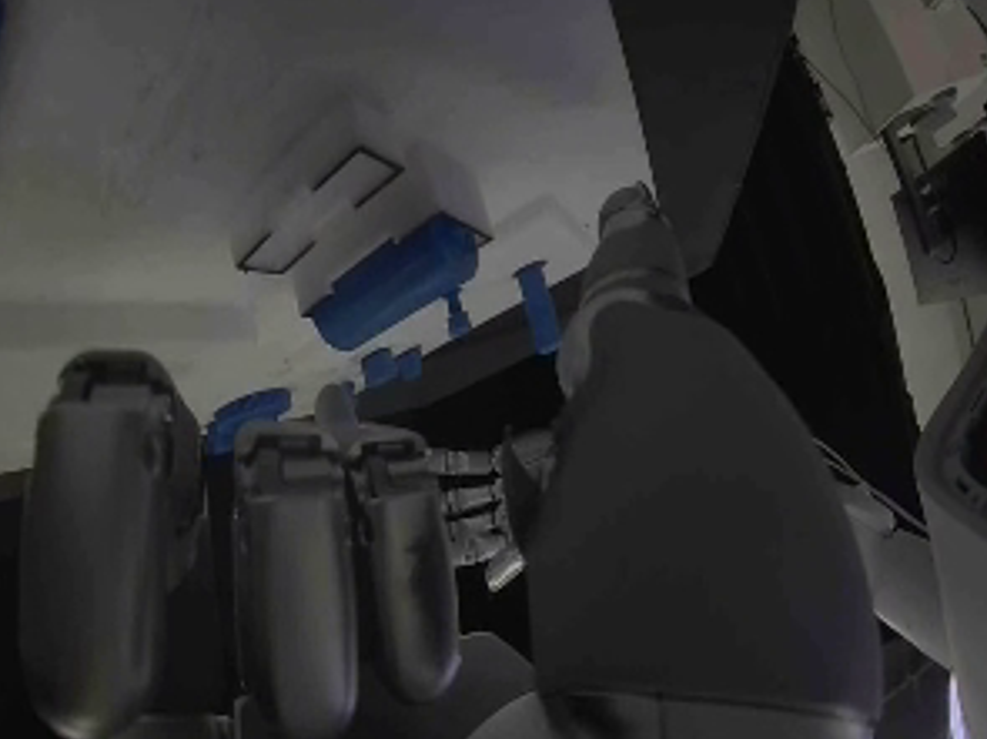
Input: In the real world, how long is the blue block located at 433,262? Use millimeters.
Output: 62 millimetres
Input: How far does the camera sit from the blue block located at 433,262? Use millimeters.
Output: 142 millimetres
